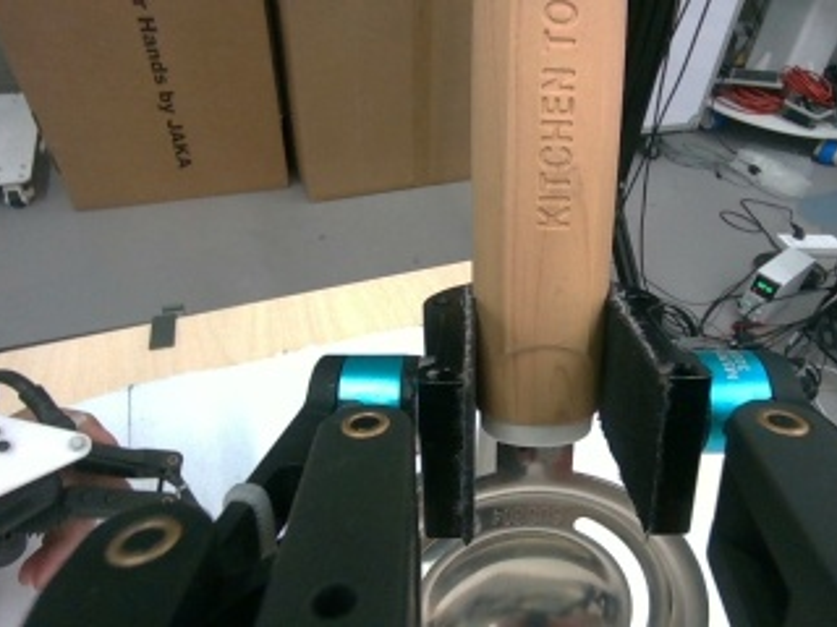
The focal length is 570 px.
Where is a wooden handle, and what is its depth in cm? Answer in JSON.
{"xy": [550, 43], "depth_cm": 8.5}
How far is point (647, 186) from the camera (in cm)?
215.2
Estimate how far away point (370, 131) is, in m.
1.80
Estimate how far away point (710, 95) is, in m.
2.48
